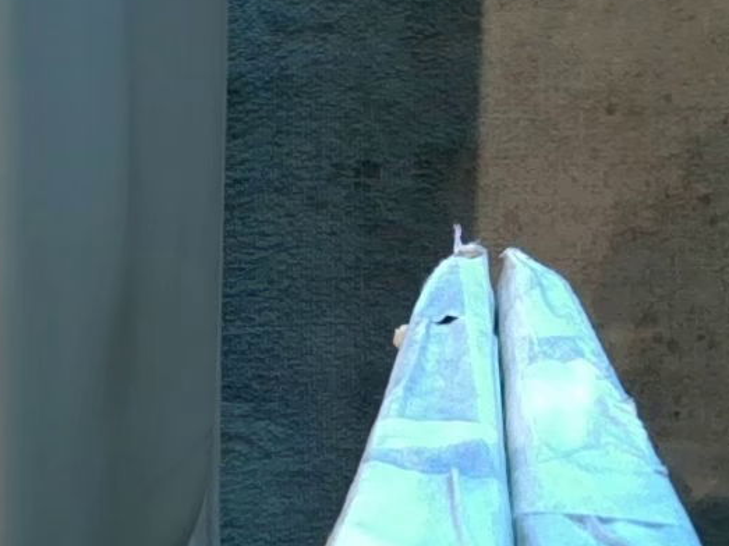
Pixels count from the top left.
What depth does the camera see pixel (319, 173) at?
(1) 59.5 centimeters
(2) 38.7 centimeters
1
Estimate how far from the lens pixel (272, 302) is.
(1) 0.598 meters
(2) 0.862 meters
1
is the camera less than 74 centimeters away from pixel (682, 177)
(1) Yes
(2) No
1
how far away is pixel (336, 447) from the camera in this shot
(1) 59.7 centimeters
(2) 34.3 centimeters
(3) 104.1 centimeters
1
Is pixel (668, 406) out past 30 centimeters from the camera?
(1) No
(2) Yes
2
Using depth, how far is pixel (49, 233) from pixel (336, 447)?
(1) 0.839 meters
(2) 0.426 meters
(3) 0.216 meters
2
